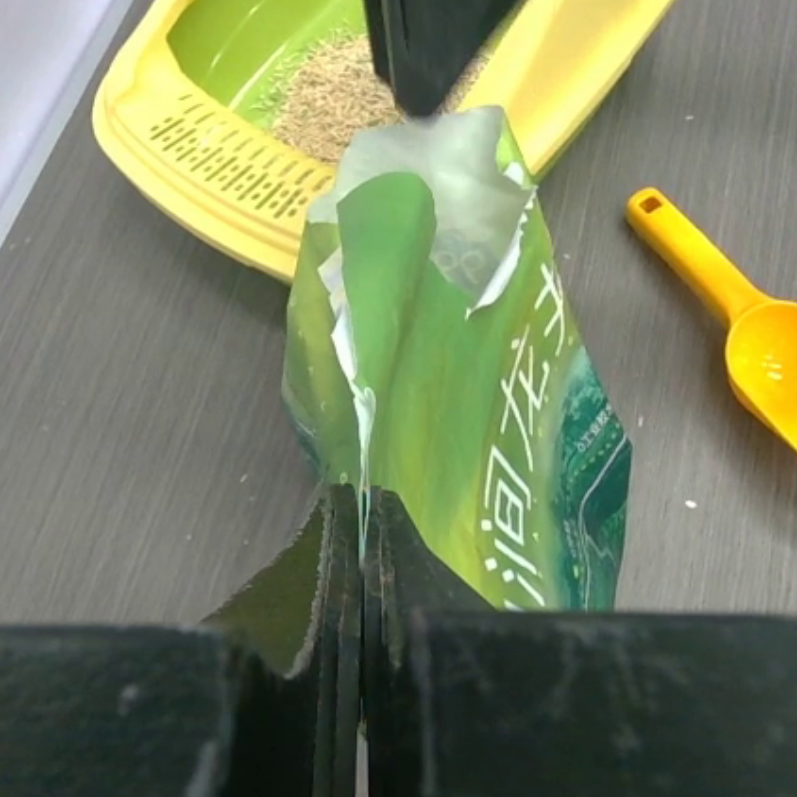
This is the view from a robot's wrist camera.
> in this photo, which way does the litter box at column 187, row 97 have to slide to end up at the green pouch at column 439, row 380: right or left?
right
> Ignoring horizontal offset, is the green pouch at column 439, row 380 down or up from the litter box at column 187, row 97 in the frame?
down
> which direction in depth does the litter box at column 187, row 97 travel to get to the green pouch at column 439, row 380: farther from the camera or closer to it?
closer
